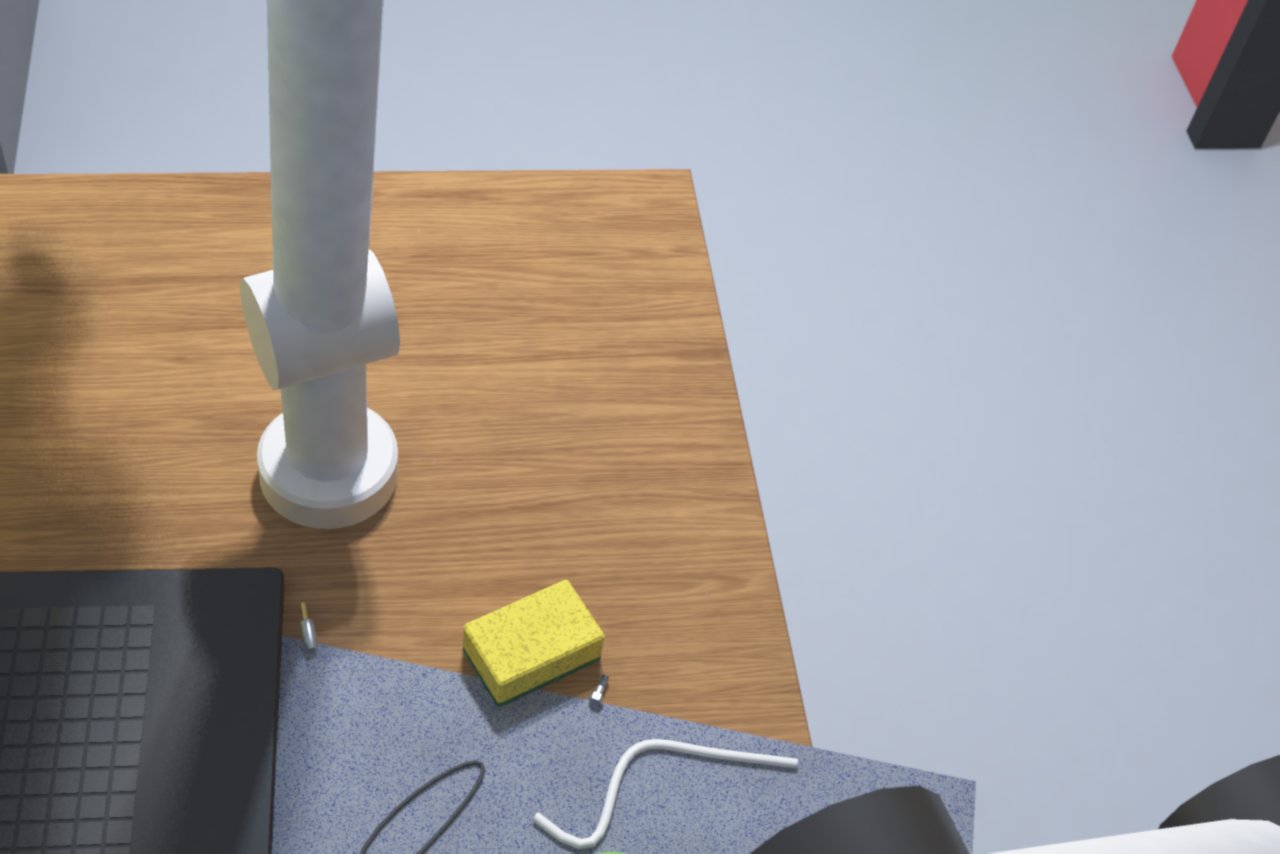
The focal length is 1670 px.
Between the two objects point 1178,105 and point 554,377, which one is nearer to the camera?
point 554,377

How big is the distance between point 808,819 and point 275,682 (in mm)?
648

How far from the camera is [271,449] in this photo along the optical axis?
4.285 ft

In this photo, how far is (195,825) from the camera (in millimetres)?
1131

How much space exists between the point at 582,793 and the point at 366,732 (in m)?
0.161

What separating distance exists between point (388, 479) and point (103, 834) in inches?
13.33

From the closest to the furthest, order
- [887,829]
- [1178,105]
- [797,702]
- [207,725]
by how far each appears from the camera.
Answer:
[887,829] → [207,725] → [797,702] → [1178,105]

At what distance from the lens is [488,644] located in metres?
1.217

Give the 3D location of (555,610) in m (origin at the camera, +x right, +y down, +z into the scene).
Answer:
(-0.063, 0.136, 1.241)

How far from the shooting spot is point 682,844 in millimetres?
1173

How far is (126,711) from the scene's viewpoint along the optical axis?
117.7cm

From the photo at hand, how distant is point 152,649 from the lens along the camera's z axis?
121.1 cm

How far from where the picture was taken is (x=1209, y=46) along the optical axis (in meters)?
2.685

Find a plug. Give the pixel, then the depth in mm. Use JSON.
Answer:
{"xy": [308, 631], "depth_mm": 1235}

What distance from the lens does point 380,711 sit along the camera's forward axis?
1213mm

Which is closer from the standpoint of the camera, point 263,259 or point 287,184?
point 287,184

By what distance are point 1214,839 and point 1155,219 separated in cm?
188.4

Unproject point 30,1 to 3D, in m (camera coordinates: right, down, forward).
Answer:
(-0.917, -0.640, 2.515)
